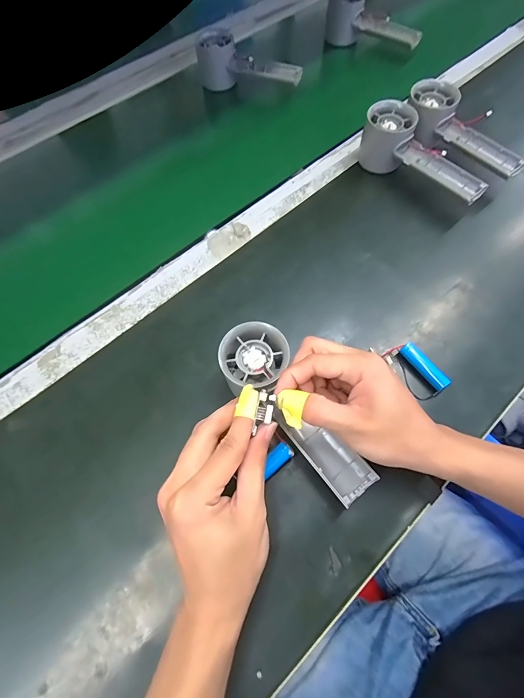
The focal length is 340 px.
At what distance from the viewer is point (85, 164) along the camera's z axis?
41.48 inches

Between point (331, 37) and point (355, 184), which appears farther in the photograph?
point (331, 37)

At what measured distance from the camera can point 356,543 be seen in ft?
0.860

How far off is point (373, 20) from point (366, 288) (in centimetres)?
47.5

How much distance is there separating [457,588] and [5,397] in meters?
0.521

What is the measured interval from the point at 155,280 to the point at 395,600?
1.504ft

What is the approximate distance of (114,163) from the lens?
1097 mm

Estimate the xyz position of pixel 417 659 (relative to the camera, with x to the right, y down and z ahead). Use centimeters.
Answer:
(16.8, 33.6, 36.2)

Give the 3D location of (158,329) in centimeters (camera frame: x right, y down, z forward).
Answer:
(-10.5, -2.0, 33.9)

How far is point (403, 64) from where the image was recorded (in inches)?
20.71

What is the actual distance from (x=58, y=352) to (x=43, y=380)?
1.21 inches

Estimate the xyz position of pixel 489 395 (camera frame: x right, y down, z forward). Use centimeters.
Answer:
(20.8, 4.3, 30.6)

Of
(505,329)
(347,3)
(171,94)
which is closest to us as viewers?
(505,329)

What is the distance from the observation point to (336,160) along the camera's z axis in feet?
1.430

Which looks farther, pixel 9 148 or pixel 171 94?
pixel 171 94

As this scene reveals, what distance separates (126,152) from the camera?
1102 millimetres

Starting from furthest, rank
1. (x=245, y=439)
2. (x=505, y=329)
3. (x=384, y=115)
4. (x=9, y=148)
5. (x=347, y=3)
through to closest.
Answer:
(x=347, y=3)
(x=9, y=148)
(x=384, y=115)
(x=505, y=329)
(x=245, y=439)

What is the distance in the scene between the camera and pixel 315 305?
0.354 m

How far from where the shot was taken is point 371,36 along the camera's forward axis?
53.1 cm

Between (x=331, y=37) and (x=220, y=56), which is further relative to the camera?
(x=331, y=37)

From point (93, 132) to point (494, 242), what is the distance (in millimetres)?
1157

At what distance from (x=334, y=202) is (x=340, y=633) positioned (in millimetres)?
502

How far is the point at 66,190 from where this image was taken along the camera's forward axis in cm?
104.8
